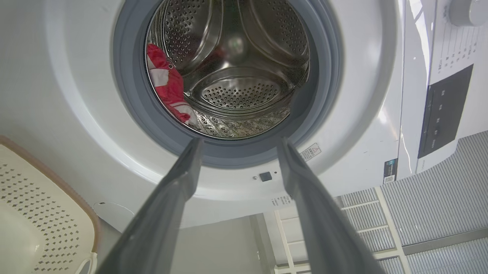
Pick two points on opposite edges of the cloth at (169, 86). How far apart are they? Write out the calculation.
True size: about 19.9 cm
Edges: (152, 43), (185, 123)
Size in the image = sqrt((185 - 152)^2 + (123 - 43)^2) = 87 px
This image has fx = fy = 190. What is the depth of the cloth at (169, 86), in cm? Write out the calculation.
Distance from the camera = focal length * true size / size in the image = 190 * 19.9 / 87 = 43.5 cm
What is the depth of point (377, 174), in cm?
36.3
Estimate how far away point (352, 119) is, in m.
0.313
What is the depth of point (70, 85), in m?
0.285
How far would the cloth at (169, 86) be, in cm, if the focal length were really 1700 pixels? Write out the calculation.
Distance from the camera = focal length * true size / size in the image = 1700 * 19.9 / 87 = 388.9 cm
